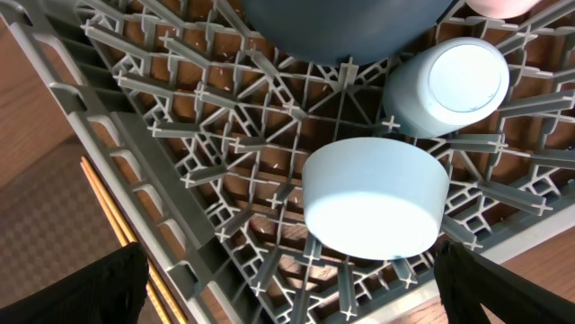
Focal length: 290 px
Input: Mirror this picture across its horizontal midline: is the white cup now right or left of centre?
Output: right
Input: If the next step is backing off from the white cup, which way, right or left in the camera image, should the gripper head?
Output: left
